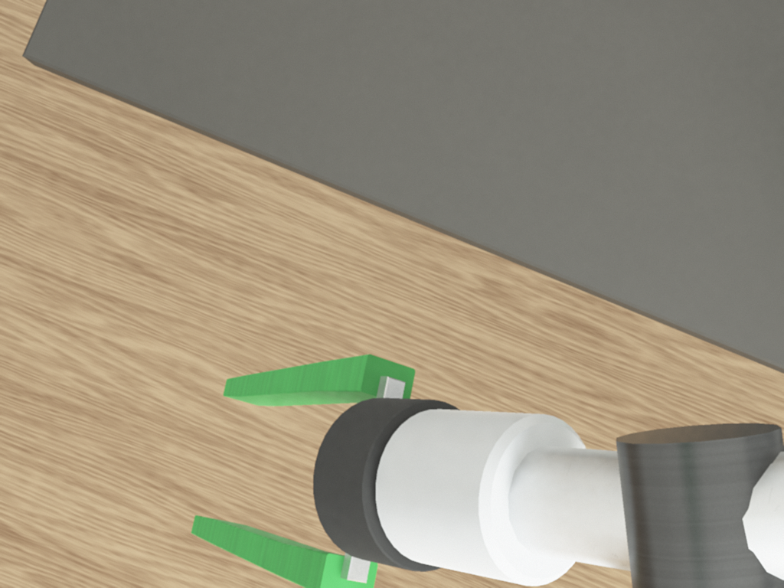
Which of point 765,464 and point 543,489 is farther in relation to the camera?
point 543,489

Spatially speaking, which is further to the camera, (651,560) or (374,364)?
(374,364)

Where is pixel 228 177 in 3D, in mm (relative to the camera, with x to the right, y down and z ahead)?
(-241, -172, 1611)

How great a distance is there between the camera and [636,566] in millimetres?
348

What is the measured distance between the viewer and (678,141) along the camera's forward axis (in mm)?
747

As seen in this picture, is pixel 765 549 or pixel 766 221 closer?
pixel 765 549

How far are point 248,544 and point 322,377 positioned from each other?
0.089m

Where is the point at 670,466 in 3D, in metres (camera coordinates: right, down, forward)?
(0.085, 0.053, 0.333)

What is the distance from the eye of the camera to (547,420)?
411mm

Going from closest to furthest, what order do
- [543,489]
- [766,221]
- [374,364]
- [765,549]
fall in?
[765,549] < [543,489] < [374,364] < [766,221]

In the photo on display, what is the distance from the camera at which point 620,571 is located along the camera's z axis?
1.584 metres

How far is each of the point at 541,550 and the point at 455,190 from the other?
388mm

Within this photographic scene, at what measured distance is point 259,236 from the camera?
5.271ft

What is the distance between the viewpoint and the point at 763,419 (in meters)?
1.595

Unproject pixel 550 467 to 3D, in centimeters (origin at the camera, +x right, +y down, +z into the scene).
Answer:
(5.6, 6.1, 38.8)

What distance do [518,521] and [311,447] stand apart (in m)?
1.220

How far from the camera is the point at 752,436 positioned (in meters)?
0.331

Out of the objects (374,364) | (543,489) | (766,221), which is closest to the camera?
(543,489)

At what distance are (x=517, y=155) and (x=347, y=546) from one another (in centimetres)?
36.4

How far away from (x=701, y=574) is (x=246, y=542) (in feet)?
0.846

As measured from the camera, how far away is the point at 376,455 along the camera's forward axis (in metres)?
0.441

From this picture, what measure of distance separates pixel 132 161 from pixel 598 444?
0.798 m

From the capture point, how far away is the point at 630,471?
0.346 meters
